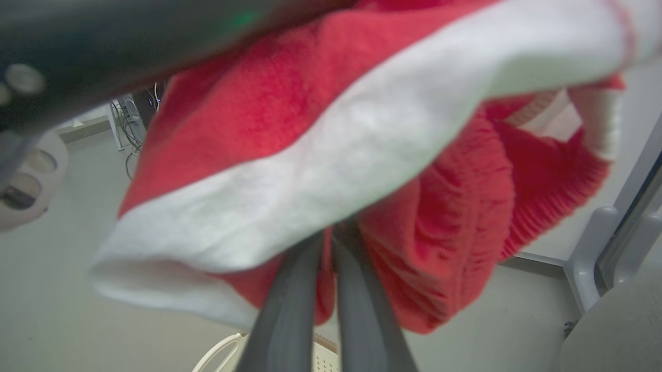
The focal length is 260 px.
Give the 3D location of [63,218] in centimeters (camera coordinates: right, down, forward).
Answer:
(-113.1, 14.8, 102.3)

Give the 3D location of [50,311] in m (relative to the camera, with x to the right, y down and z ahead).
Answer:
(-0.758, 0.348, 0.637)

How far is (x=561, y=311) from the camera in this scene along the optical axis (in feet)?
1.805

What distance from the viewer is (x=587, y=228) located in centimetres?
51.9

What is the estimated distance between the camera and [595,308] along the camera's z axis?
0.338 meters

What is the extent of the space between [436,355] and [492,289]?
0.236 metres

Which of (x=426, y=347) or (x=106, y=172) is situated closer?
(x=426, y=347)

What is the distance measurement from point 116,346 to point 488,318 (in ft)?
2.808

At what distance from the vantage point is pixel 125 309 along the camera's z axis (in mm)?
638

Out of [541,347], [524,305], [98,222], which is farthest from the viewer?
[98,222]

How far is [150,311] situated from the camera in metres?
0.629

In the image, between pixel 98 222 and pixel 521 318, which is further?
pixel 98 222

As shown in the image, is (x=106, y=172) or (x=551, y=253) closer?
(x=551, y=253)

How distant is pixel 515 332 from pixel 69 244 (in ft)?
4.573

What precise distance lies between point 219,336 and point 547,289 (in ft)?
2.625

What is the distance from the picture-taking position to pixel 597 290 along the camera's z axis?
0.520 metres

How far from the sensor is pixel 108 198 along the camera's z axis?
3.662 ft

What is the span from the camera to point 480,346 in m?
0.510

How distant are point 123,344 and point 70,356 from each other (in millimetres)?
121

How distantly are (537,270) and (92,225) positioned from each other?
1525 millimetres

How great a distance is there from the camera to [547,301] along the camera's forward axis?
57.6cm

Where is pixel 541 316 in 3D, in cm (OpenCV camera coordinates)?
(47.9, 30.1, 54.7)

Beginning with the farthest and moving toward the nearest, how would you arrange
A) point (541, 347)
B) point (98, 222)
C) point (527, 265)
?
point (98, 222) → point (527, 265) → point (541, 347)
